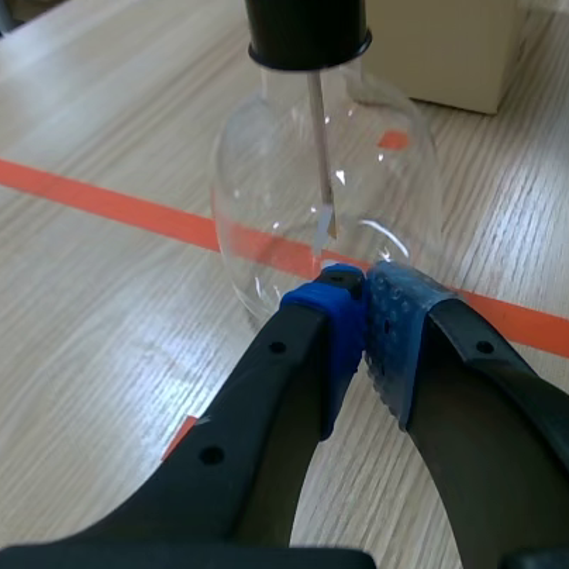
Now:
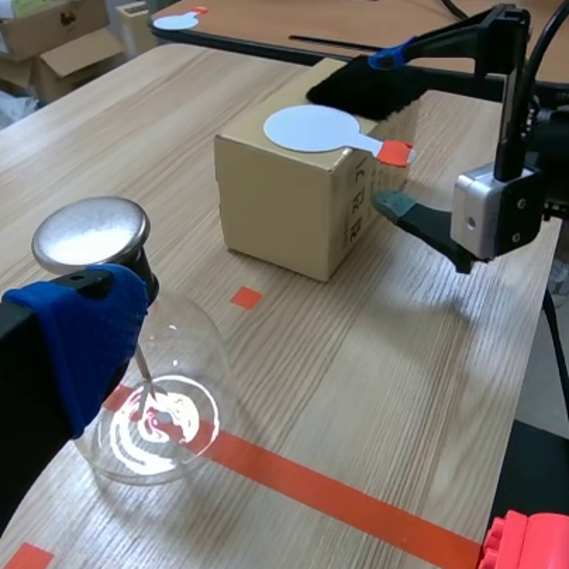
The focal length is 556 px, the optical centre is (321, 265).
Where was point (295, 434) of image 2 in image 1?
[509, 275]
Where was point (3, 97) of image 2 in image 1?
hidden
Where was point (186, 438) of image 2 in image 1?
hidden
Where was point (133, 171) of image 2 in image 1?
[221, 26]
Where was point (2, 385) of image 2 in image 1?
on the gripper
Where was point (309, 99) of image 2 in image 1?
out of view
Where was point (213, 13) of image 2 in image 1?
out of view
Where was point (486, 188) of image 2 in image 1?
out of view
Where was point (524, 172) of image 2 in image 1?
out of view
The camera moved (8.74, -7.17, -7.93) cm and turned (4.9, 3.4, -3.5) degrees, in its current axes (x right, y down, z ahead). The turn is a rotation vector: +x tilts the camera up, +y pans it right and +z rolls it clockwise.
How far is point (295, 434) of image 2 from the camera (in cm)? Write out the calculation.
Match in image 1: (509, 275)
Lens distortion: small
With the camera's turn undone = (509, 275) rotated by (-4.9, -3.4, 3.5) degrees = (472, 332)
Parallax in x = 472 - 295 = 177 px
Pixels from centre = 472 - 321 = 151 px
Depth = (focal length * move right - pixels from centre * move ahead) / parallax = (556 * 8.74 - 151 * (-7.93)) / 177 = (4859.44 - (-1197.43)) / 177 = 6056.87 / 177 = 34.2 cm
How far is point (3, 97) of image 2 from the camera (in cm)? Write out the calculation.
Match in image 1: hidden, so can't triangulate
Depth by eye: about 192.1 cm
